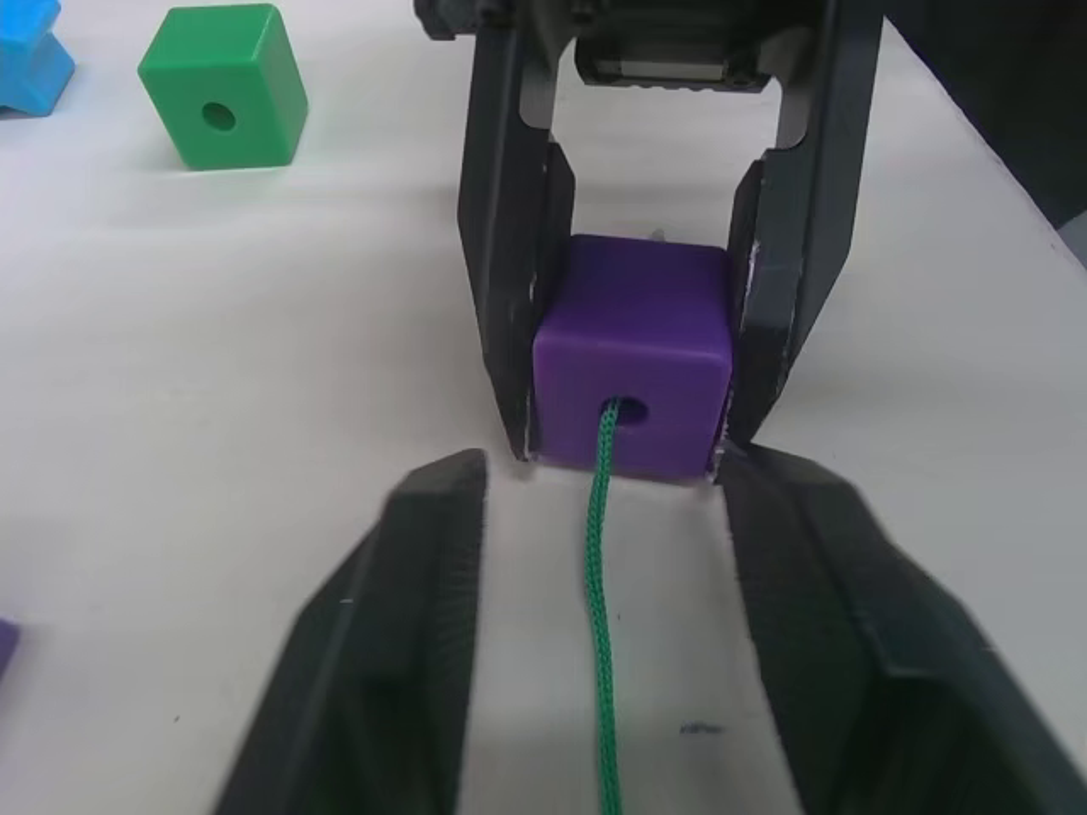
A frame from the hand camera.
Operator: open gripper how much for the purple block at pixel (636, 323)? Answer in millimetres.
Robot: 29mm
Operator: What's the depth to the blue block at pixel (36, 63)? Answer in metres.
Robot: 0.20m
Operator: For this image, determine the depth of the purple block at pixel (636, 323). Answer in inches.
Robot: 4in
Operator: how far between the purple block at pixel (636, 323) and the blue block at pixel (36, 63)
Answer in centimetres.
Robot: 21cm
